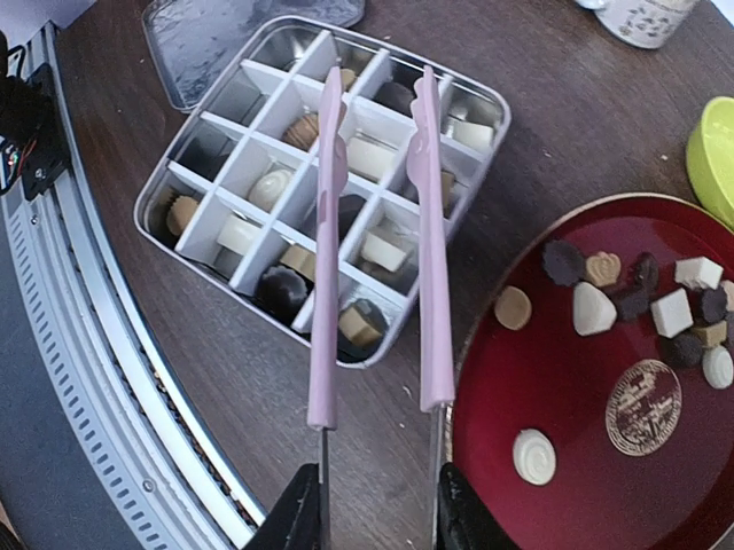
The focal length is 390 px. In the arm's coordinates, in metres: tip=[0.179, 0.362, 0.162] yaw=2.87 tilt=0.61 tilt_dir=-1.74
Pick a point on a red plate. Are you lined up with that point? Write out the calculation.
Red plate: at (551, 516)
Going straight down, the gripper lands at: (395, 402)
Offset right in the picture: about 0.108 m
Offset up in the picture: about -0.092 m
Picture right, in the arm's axes = (cos(yaw), sin(yaw)) = (cos(2.87), sin(2.87)) = (-0.963, 0.268)
Picture up, in the arm's axes = (-sin(yaw), cos(yaw)) = (-0.268, -0.963)
Move = offset right * picture right + offset up * picture up = 0.108 * (-0.963, 0.268) + (-0.092) * (-0.268, -0.963) = (-0.079, 0.118) m
New position = tip + move = (0.179, 0.362) + (-0.079, 0.118) = (0.100, 0.480) m
Distance to move = sqrt((-0.079)^2 + 0.118^2) = 0.142 m
Lined up (within 0.02 m)? 0.142 >= 0.02, so no
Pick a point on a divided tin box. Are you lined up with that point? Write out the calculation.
Divided tin box: at (229, 287)
Going straight down, the gripper lands at: (395, 402)
Offset right in the picture: about -0.090 m
Offset up in the picture: about 0.069 m
Picture right, in the arm's axes = (cos(yaw), sin(yaw)) = (cos(2.87), sin(2.87)) = (-0.963, 0.268)
Picture up, in the arm's axes = (-sin(yaw), cos(yaw)) = (-0.268, -0.963)
Move = offset right * picture right + offset up * picture up = -0.090 * (-0.963, 0.268) + 0.069 * (-0.268, -0.963) = (0.068, -0.091) m
New position = tip + move = (0.179, 0.362) + (0.068, -0.091) = (0.247, 0.271) m
Distance to move = sqrt(0.068^2 + (-0.091)^2) = 0.114 m
Lined up (within 0.02 m)? 0.114 >= 0.02, so no
